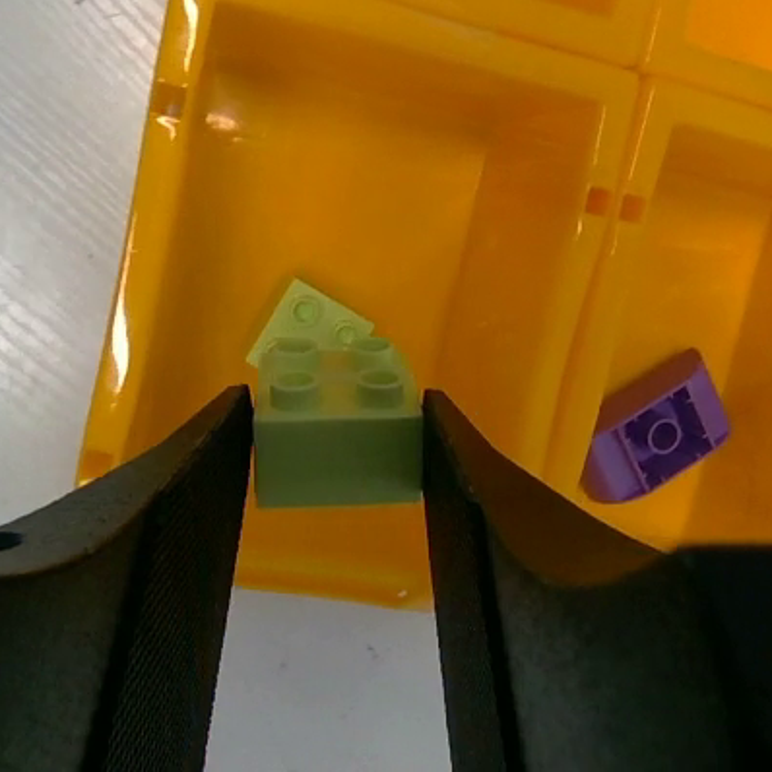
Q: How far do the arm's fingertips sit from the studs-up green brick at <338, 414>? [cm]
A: ~1.2 cm
